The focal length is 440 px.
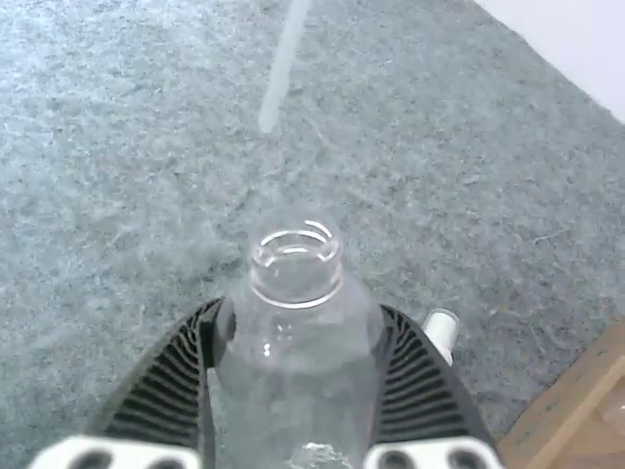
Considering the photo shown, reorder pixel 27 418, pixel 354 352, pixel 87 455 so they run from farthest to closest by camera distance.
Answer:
pixel 27 418, pixel 354 352, pixel 87 455

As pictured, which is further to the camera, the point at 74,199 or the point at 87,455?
the point at 74,199

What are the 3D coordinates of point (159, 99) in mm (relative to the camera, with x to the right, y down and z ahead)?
(-105, -93, 312)

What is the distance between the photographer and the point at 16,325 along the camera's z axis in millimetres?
220

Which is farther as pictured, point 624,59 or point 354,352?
point 624,59

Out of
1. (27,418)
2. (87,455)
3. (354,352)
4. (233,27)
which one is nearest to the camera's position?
(87,455)

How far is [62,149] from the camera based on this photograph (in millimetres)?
279

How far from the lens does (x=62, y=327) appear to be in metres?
0.223

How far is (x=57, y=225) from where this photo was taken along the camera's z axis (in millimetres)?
251

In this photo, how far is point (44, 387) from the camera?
20.8 cm

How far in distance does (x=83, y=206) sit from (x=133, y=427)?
0.212 metres

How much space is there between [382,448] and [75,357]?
19.1 centimetres

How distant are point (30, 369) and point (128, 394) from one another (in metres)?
0.161

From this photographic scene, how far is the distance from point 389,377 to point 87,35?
1.154 ft

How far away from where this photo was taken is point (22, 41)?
317mm

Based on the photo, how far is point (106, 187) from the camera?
0.269 meters

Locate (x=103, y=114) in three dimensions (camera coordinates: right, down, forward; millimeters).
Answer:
(-138, -79, 298)

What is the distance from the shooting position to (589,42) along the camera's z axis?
0.395 metres

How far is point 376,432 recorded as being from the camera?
0.082 meters

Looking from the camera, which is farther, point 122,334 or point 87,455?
point 122,334

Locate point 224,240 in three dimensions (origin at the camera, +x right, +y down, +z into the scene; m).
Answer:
(-0.049, 0.005, 0.256)

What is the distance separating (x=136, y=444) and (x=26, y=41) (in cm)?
34.5
